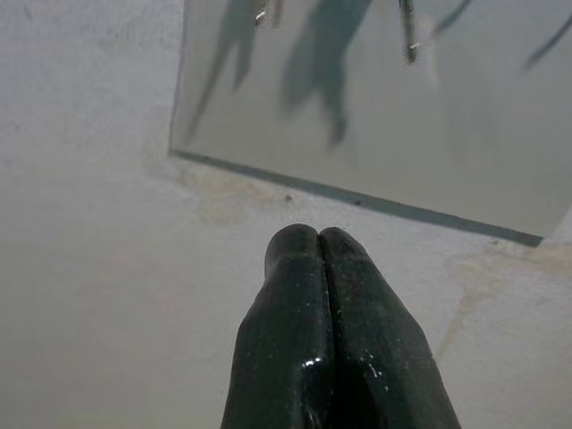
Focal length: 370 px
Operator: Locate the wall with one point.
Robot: 108,269
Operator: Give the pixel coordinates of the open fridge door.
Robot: This photo doesn't show any open fridge door.
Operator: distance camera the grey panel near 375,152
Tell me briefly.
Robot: Estimated at 0.251 meters.
